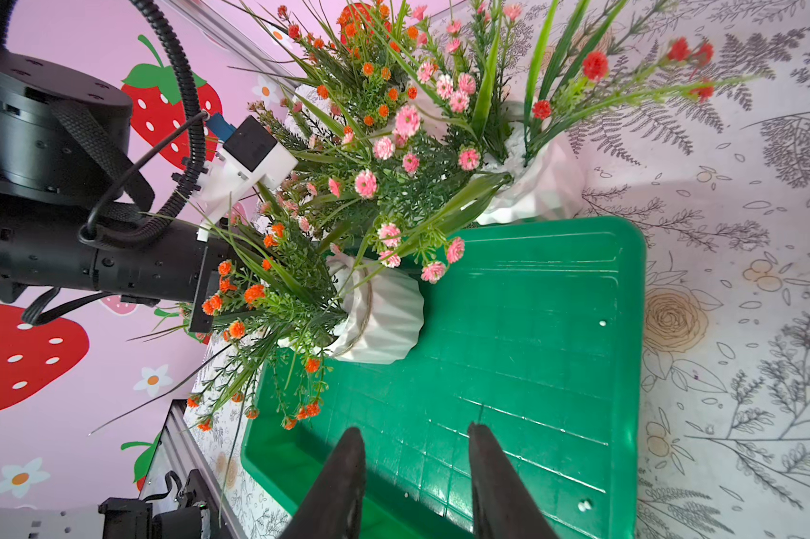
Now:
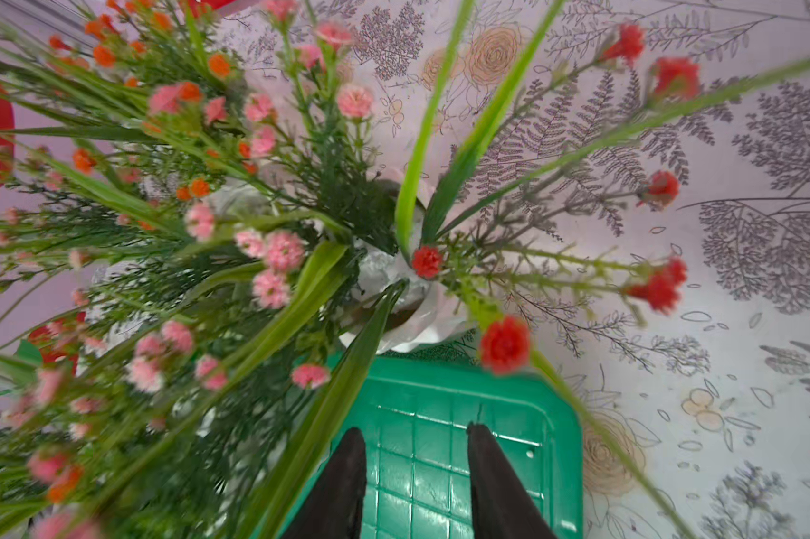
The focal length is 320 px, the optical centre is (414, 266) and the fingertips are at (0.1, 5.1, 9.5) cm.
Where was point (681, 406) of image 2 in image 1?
[742, 275]
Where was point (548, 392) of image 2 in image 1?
[618, 222]
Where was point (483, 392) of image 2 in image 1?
[568, 232]
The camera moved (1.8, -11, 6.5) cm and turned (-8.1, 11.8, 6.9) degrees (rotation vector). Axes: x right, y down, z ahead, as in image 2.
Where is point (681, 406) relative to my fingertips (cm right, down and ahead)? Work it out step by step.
Match in image 1: (742, 275)
Lens distortion: small
Without the rotation = (742, 275) rotated by (8.1, -11.8, -6.9) degrees = (629, 202)
Shift in y = 202 - 406 = -204 px
Pixels from centre = 202 - 266 = -64 px
Depth = (focal length * move down - pixels from centre * move ahead) / shift = (320 * (-11) - (-64) * 6.5) / (-204) = (-3520 - (-416)) / (-204) = -3104 / (-204) = 15.2 cm
Right of the camera ~ 12.7 cm
Down from the camera ~ 6.2 cm
Offset = (right, down, depth) - fingertips = (12.7, 6.2, 15.2) - (0.1, 5.1, 9.5) = (12.6, 1.1, 5.7) cm
Between the fingers? no
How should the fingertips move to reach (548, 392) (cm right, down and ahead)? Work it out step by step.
Match in image 1: (618, 222)
Lens distortion: small
Without the rotation = (618, 222) rotated by (8.1, -11.8, -6.9) degrees = (531, 162)
Shift in y = 162 - 392 = -230 px
Pixels from centre = 162 - 266 = -104 px
Depth = (focal length * move down - pixels from centre * move ahead) / shift = (320 * (-11) - (-104) * 6.5) / (-230) = (-3520 - (-676)) / (-230) = -2844 / (-230) = 12.4 cm
Right of the camera ~ 5.2 cm
Down from the camera ~ 4.5 cm
Offset = (right, down, depth) - fingertips = (5.2, 4.5, 12.4) - (0.1, 5.1, 9.5) = (5.1, -0.6, 2.9) cm
Between the fingers? no
